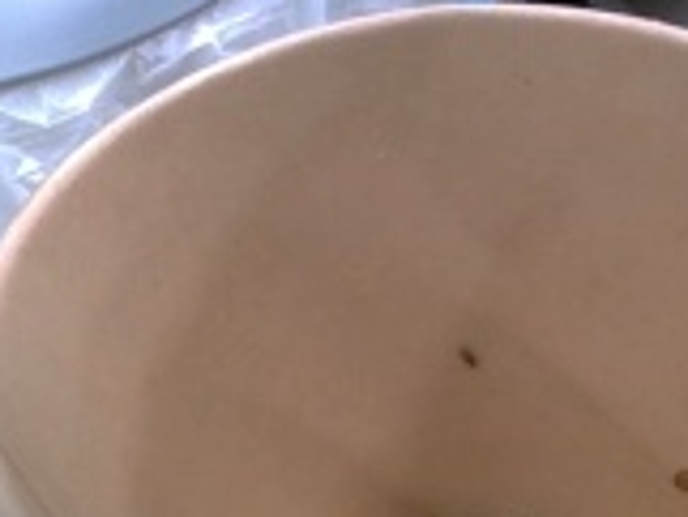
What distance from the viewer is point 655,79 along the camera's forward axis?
9.1 cm

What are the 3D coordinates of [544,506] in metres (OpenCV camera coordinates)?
(0.030, 0.038, 0.139)

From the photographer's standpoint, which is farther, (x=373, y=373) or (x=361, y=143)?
(x=373, y=373)

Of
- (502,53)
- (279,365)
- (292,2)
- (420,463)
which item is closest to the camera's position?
(502,53)

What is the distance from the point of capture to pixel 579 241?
0.11 meters

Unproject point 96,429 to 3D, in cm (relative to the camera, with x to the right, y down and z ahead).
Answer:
(-2.3, 1.6, 8.5)

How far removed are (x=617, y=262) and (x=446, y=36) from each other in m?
0.03

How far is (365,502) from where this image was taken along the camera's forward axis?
0.464ft

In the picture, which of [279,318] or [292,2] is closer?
[279,318]

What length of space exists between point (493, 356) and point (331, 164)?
1.58 inches

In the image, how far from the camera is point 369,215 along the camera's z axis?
110 millimetres

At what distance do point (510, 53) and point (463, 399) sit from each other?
0.182ft

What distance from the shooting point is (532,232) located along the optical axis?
4.35 inches

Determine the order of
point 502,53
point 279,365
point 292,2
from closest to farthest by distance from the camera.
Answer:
point 502,53
point 279,365
point 292,2

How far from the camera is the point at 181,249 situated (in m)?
0.09

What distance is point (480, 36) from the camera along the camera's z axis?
0.312 feet

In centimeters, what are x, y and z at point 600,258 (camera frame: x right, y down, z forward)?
(2.9, 0.0, 10.7)

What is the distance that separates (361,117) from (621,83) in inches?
1.06

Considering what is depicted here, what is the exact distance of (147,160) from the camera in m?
0.09

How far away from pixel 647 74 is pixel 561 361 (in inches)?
1.72

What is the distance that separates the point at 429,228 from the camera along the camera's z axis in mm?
114

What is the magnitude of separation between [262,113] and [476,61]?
0.074 feet
